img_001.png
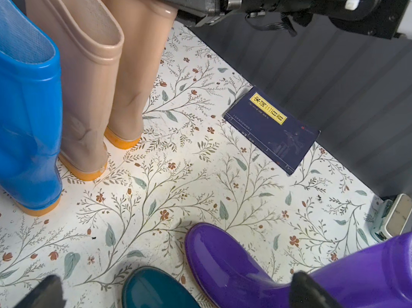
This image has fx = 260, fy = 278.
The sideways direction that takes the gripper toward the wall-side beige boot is left.
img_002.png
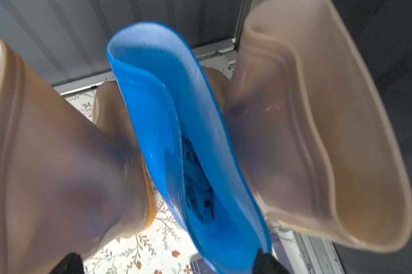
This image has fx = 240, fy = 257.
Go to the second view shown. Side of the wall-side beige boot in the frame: right.
